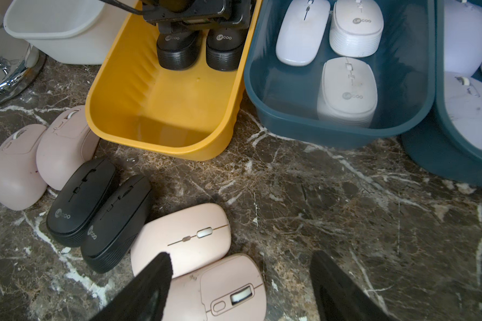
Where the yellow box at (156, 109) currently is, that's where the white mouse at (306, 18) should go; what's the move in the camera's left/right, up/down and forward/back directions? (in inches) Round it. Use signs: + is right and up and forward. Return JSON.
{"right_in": -8, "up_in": -4, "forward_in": 1}
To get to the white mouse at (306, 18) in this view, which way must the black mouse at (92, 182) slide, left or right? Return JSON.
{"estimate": "right"}
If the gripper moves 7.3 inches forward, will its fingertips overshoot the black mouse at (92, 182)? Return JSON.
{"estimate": true}
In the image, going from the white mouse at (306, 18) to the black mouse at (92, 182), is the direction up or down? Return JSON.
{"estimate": "down"}
